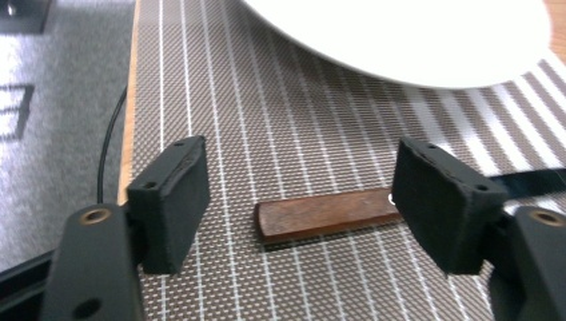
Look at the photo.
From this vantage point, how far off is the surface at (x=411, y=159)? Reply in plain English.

The estimated depth of the surface at (x=411, y=159) from the camera is 8.9 cm.

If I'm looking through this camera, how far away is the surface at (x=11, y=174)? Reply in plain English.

From the viewpoint of this photo, the surface at (x=11, y=174) is 66.4 cm away.

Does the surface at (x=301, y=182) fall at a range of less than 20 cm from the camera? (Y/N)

Y

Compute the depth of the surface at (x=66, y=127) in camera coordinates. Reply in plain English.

The surface at (x=66, y=127) lies at roughly 75.5 cm from the camera.

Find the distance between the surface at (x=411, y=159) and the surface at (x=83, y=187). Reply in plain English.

As the crow flies, the surface at (x=411, y=159) to the surface at (x=83, y=187) is 79.9 cm.

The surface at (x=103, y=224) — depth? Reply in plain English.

In this image, the depth of the surface at (x=103, y=224) is roughly 6.4 cm.

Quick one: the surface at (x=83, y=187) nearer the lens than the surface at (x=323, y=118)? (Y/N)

N

